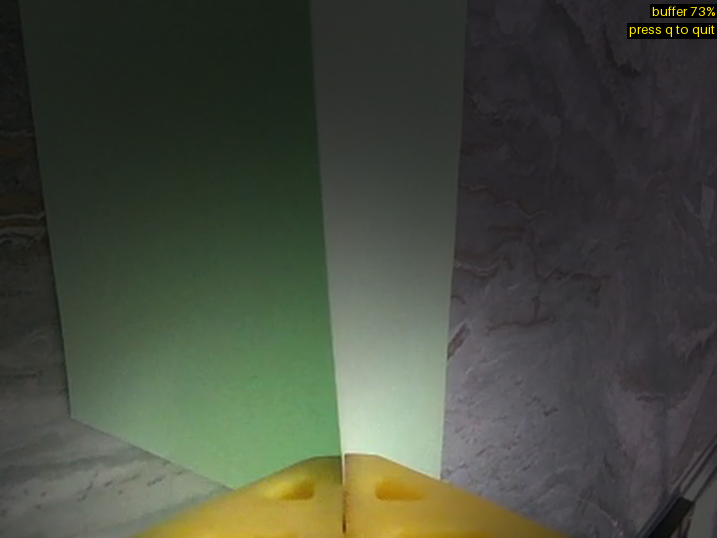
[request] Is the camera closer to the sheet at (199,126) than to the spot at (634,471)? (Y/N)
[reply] Y
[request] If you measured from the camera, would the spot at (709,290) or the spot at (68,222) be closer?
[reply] the spot at (68,222)
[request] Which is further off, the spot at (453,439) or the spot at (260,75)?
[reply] the spot at (453,439)
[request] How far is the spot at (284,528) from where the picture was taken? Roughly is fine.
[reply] roughly 7 centimeters
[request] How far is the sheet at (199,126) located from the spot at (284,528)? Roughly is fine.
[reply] roughly 4 centimeters
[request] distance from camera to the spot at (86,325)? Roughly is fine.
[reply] roughly 10 centimeters
